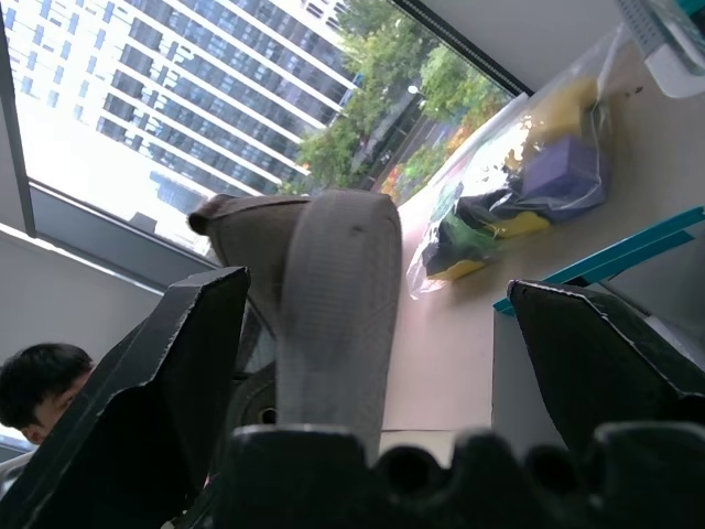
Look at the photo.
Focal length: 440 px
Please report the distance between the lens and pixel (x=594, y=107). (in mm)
~386 mm
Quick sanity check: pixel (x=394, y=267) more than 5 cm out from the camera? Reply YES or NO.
YES
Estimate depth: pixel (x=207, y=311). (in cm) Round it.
~7 cm
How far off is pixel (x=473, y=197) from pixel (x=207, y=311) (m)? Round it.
~0.39 m
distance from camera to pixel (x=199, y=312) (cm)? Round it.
~7 cm
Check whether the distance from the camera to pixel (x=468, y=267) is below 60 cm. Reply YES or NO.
YES
